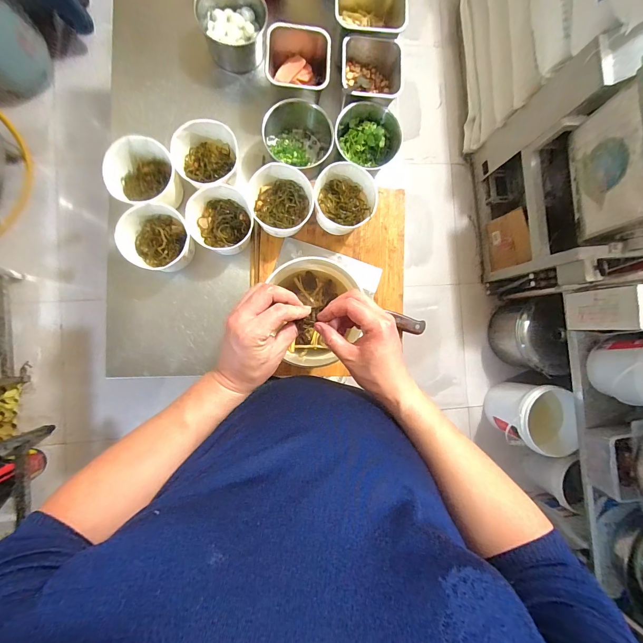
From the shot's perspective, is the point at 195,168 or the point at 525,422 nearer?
the point at 195,168

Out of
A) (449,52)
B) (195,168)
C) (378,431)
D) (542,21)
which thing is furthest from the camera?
(449,52)

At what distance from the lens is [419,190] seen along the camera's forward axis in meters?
1.560

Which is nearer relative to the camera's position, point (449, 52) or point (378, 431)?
point (378, 431)

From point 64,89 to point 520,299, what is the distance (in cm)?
226.8

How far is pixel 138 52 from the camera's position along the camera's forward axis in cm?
65.1

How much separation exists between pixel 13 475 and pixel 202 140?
4.642 feet

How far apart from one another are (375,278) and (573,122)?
3.266 feet

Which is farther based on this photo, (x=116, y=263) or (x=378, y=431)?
(x=116, y=263)

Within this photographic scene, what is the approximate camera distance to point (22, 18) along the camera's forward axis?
3.799 ft

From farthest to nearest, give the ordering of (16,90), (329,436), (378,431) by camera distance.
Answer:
(16,90) > (378,431) > (329,436)

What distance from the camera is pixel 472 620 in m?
0.177

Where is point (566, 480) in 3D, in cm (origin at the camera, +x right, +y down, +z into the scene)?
(107.2, 69.4, 137.5)

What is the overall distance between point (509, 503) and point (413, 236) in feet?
4.490

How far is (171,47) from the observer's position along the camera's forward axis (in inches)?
25.38

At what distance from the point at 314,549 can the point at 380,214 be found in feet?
2.000

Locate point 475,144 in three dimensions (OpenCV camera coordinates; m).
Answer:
(0.723, -0.835, 1.482)

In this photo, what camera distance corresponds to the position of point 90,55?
1419mm

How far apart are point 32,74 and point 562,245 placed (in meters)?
2.264

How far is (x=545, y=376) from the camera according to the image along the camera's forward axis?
4.497ft

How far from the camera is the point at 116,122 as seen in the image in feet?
2.150

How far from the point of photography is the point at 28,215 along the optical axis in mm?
1344

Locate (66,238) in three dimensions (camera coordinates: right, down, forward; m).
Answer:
(-1.152, -0.374, 1.420)
